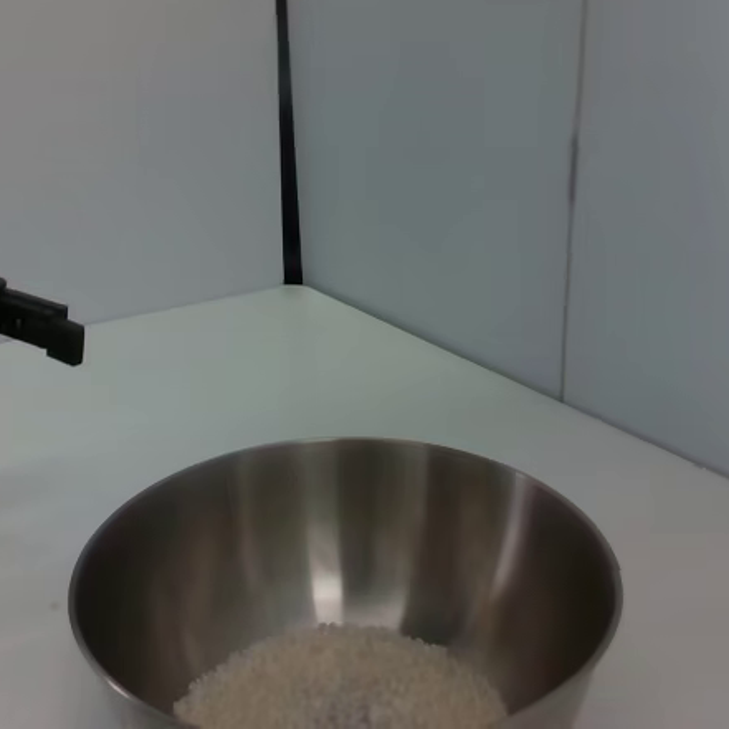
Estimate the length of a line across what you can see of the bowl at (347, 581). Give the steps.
True size ≈ 21.7 cm
Edges: (70, 583), (620, 583)
Size in pixels = 620 − 70 = 550 px
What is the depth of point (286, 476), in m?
0.522
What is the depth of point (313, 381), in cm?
82.6
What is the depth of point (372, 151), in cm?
91.0
